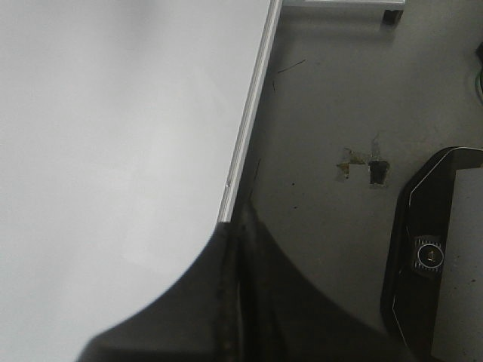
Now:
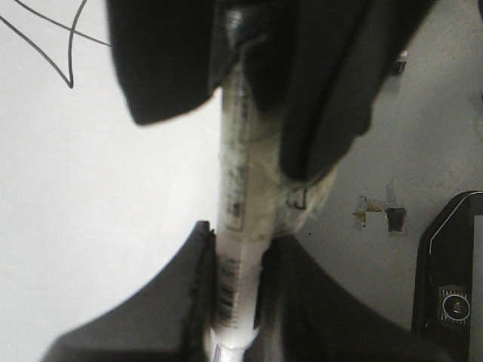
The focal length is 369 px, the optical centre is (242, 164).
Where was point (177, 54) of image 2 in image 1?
moved
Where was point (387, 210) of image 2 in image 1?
[370, 163]
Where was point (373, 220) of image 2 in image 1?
[356, 172]
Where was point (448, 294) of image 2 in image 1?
[423, 243]
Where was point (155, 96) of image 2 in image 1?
moved
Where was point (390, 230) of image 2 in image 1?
[372, 182]
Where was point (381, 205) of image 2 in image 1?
[365, 158]
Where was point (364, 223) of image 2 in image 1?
[347, 175]
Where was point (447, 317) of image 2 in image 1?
[420, 265]
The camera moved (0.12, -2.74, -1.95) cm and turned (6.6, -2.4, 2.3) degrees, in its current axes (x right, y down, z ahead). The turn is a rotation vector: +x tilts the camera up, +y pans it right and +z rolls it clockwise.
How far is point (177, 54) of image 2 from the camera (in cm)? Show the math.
Same point in image 1: it moved, so can't triangulate
Depth by eye ≈ 7.3 cm
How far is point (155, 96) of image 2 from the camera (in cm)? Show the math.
Same point in image 1: it moved, so can't triangulate
Depth by eye ≈ 8.0 cm
